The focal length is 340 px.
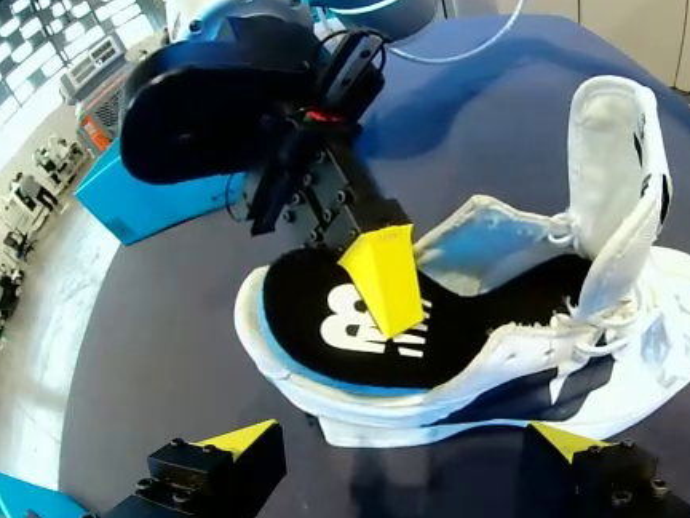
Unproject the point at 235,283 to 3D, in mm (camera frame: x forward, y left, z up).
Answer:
(329, 111, -22)

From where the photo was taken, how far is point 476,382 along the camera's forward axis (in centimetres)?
10.8

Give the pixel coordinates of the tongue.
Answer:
(614, 179)

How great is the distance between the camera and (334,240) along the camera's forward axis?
13.0cm

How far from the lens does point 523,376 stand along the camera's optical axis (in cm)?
11.0

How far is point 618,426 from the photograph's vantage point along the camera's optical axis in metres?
0.122

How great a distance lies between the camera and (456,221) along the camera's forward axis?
0.442 ft

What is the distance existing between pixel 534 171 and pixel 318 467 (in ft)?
1.039

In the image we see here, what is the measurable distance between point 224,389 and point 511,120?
0.415m

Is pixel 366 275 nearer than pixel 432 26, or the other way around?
pixel 366 275

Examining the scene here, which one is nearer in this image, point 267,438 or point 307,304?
point 267,438

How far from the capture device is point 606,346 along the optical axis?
0.100 meters

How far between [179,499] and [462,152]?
0.361 metres

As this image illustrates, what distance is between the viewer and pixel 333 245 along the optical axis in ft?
0.432

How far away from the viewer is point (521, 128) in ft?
1.086

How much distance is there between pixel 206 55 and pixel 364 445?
230 millimetres

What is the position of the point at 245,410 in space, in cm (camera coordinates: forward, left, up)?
(24.0, 8.3, -11.5)

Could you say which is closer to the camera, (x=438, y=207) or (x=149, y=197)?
(x=438, y=207)
